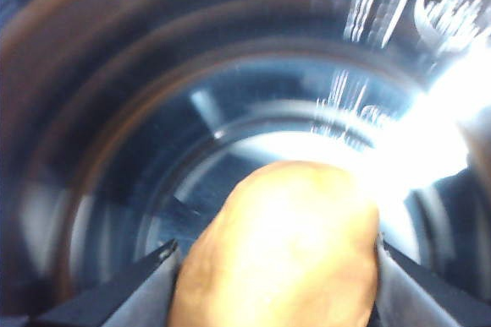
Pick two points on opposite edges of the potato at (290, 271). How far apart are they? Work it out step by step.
Physical span ≈ 6.2 cm
Edge pixels: (181, 269), (376, 274)
Span in pixels = √((376 − 181)² + (274 − 269)²) = 195 px
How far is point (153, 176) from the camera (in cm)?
18.1
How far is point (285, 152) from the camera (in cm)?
19.3
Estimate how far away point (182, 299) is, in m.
0.112
